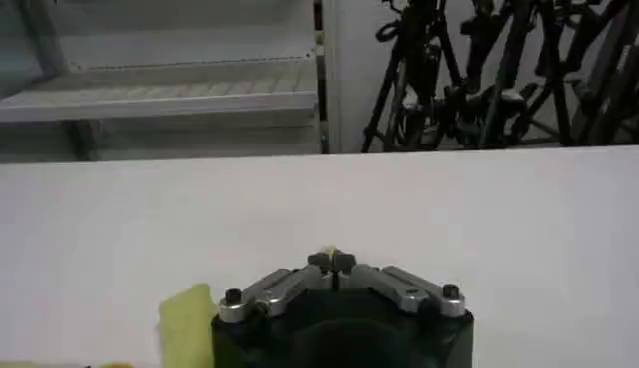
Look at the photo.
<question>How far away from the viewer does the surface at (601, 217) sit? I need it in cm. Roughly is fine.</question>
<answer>24 cm</answer>
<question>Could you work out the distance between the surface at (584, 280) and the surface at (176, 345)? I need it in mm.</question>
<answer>237 mm</answer>
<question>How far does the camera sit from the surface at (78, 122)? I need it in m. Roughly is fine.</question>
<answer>1.18 m</answer>
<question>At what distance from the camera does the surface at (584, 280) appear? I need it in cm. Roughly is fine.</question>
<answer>20 cm</answer>
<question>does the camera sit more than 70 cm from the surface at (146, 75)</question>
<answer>yes</answer>
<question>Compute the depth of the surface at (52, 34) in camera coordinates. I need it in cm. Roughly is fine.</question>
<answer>106 cm</answer>
